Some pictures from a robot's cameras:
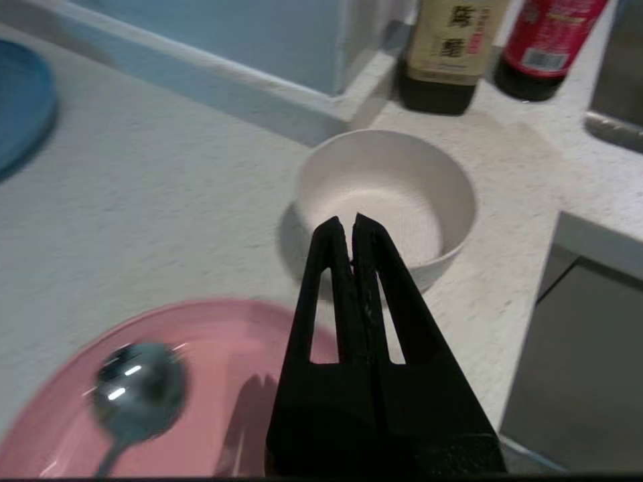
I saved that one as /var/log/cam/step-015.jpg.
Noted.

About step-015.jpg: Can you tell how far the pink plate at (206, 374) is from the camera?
It's about 9.8 inches away.

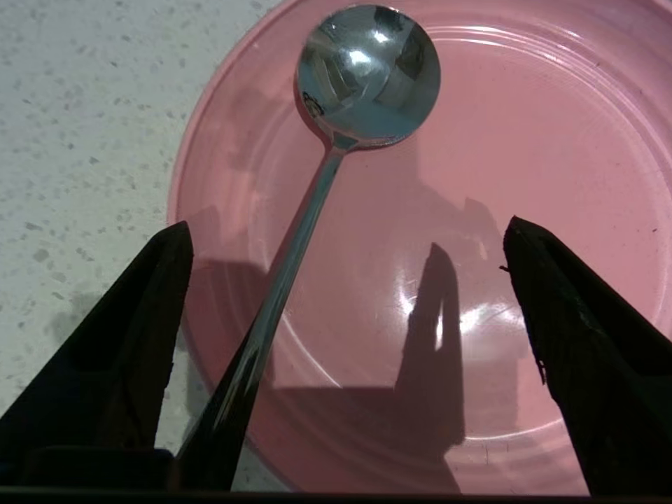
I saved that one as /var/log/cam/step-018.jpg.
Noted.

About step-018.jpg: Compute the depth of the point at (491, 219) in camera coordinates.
6.4 inches from the camera.

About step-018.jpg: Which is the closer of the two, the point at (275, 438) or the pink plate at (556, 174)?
the point at (275, 438)

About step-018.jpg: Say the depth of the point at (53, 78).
About 6.6 inches from the camera.

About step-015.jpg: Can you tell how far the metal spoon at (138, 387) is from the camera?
Close to 8.7 inches.

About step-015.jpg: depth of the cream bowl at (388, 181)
That's 13.1 inches.

